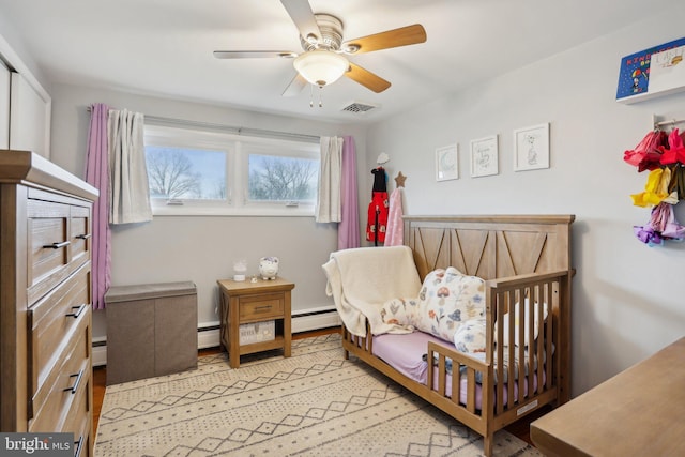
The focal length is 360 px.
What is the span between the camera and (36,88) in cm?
237

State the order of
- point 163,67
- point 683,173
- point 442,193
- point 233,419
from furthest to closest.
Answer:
point 442,193
point 163,67
point 233,419
point 683,173

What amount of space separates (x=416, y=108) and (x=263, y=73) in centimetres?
150

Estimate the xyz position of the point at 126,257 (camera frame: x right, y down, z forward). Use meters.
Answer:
(-1.81, 0.24, 3.00)

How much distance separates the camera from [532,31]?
6.61 feet

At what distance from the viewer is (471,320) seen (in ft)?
7.25

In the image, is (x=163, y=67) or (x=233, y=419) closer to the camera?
(x=233, y=419)

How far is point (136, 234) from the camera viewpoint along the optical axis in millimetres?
3039

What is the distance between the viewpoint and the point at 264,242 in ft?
11.8

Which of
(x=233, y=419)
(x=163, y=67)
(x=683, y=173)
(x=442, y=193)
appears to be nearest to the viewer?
(x=683, y=173)

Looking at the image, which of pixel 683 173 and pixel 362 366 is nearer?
pixel 683 173

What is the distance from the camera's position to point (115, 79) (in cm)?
272

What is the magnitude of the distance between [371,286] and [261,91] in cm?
186

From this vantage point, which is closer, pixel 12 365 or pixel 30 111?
pixel 12 365

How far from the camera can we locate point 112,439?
6.31 ft

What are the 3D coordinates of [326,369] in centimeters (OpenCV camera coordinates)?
(-12, 112, 283)

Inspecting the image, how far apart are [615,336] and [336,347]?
213 centimetres

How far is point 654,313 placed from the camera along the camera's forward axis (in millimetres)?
1883

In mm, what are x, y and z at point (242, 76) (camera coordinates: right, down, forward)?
(-746, -1133, 2668)

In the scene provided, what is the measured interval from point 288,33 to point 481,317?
2.06 m

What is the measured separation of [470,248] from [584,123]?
1088 millimetres

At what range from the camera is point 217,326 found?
132 inches

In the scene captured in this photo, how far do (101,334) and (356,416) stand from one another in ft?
7.26
